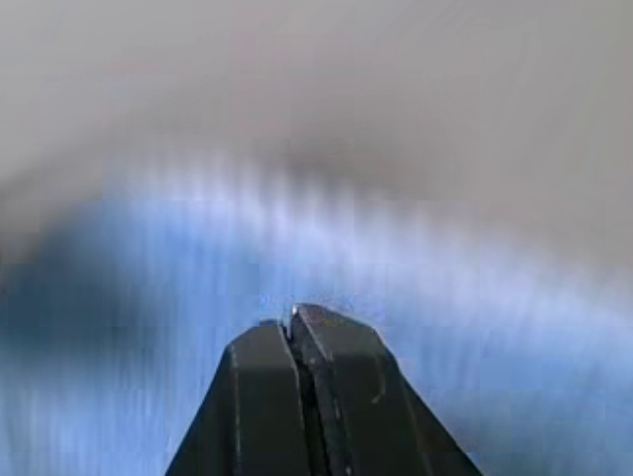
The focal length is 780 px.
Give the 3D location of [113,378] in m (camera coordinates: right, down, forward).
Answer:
(-0.044, 0.030, 0.163)

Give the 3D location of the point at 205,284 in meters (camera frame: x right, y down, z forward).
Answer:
(-0.026, 0.011, 0.176)

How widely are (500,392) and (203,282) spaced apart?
7.2cm

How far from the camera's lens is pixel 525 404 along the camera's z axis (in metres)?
0.134

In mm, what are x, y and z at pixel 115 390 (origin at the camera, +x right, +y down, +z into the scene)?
(-43, 33, 160)

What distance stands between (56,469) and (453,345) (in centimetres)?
8.2

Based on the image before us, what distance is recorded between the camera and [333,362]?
7.7 centimetres

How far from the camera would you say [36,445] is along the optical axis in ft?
0.508

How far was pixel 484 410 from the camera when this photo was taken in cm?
13.5

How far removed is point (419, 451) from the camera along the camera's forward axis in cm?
6.8

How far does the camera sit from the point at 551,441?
0.128 metres

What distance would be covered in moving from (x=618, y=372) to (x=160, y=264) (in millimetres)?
102

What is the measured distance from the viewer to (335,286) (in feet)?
0.543

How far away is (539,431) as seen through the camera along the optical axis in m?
0.130

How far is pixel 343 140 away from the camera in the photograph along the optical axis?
22.8 cm
